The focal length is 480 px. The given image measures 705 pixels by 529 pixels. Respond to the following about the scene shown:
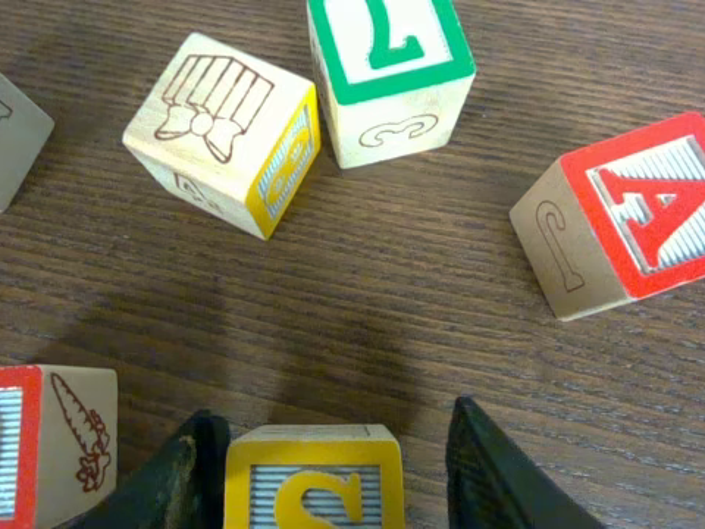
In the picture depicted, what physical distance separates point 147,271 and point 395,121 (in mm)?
76

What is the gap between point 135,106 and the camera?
0.14 metres

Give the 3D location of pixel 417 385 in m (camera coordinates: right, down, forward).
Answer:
(0.016, 0.030, 0.119)

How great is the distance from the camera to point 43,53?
0.475ft

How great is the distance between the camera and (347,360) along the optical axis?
0.12 m

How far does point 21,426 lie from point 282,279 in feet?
0.21

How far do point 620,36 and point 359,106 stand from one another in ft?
0.30

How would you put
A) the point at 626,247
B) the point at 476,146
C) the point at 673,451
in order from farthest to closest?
the point at 476,146 > the point at 673,451 > the point at 626,247

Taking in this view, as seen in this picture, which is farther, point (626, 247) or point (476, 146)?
point (476, 146)

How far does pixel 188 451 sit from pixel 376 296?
2.56 inches

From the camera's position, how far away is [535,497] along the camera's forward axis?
63 mm

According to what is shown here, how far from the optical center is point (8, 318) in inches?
4.84

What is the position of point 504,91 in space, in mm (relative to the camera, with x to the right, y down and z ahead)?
(43, -50, 140)

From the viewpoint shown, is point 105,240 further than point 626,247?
Yes

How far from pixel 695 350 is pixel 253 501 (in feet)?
0.36

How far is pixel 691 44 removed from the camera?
0.14m

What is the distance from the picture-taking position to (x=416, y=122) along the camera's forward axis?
0.12m

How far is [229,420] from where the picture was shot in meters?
0.12

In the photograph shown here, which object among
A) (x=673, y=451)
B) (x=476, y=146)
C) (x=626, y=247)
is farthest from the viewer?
(x=476, y=146)

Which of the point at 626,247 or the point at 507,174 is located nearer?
the point at 626,247

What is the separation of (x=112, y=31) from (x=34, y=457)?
0.13m

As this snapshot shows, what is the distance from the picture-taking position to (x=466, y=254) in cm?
12.7

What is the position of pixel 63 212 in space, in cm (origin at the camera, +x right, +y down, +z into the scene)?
(-8.3, -1.5, 13.1)
